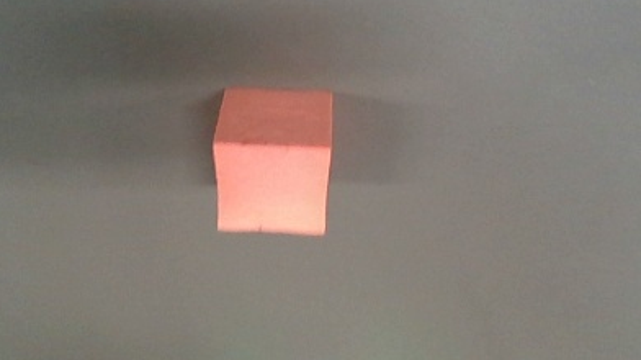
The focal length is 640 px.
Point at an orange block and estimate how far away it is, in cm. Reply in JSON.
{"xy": [275, 162], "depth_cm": 33.1}
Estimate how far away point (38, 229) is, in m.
0.436
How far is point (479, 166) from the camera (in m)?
0.398
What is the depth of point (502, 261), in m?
0.447
